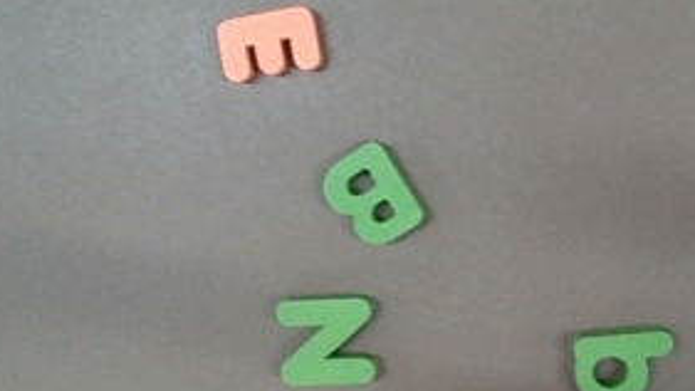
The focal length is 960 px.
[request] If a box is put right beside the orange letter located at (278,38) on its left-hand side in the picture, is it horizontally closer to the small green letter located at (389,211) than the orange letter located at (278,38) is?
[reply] No.
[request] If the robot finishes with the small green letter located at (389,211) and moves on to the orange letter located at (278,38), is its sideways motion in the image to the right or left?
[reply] Left.
